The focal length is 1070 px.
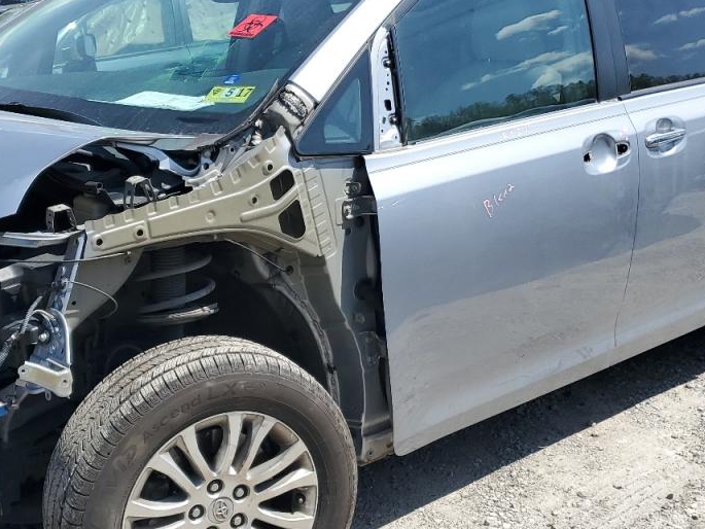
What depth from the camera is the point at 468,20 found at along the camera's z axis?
137 inches

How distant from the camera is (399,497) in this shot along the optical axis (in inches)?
156

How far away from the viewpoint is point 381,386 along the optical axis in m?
3.31

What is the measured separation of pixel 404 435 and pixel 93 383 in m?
0.97

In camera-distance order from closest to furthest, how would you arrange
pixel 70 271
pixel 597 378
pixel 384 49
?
pixel 70 271 → pixel 384 49 → pixel 597 378

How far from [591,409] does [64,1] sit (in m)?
2.84

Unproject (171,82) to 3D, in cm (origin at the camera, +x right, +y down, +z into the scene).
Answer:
(-57, -58, 337)

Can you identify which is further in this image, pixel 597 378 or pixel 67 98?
pixel 597 378

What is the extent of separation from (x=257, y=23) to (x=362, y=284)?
0.91 m

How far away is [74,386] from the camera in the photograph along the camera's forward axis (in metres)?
3.17

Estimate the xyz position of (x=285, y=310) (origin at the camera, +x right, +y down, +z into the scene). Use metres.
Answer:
(-0.20, 0.14, 3.21)

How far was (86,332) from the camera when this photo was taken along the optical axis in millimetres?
3041

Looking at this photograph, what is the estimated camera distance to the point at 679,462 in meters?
4.36

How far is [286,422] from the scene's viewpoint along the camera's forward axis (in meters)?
2.97

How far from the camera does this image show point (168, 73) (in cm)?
343

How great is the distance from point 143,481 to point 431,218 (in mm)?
1137

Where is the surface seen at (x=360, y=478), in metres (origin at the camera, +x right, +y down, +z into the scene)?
(0.03, 0.82, 4.12)

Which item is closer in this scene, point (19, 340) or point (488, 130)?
point (19, 340)

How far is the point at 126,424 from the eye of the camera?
105 inches

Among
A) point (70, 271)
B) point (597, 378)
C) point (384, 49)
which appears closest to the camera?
point (70, 271)

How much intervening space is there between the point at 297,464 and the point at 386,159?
92 centimetres

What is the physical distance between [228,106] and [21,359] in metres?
0.94
